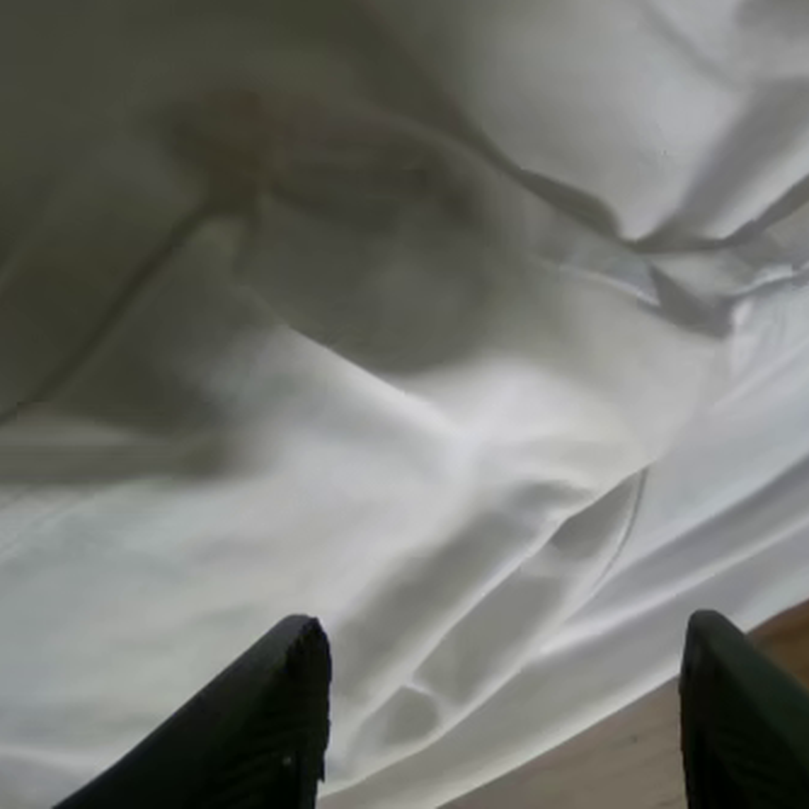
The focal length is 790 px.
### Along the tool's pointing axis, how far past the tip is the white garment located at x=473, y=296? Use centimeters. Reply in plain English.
The remaining forward travel before the fingers are even with the white garment located at x=473, y=296 is 7.3 centimeters.

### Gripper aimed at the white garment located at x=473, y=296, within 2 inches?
Yes.

